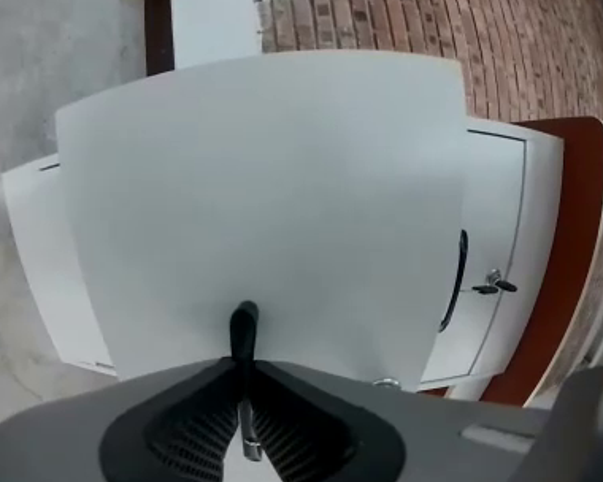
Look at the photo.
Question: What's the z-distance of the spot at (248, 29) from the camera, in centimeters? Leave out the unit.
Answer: 58.7

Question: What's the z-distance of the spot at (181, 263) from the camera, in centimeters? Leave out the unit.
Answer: 9.8

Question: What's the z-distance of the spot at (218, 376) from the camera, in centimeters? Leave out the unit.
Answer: 7.8

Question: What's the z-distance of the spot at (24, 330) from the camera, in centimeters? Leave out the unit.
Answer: 19.0

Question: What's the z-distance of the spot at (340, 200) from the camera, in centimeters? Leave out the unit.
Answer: 9.9

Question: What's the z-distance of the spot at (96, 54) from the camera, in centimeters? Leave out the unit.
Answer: 33.2

